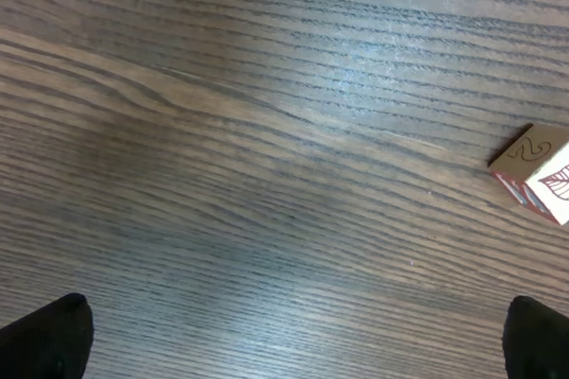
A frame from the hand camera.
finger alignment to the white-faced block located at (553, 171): right: 4 inches; up: 0 inches
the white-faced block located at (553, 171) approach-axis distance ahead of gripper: 3 inches
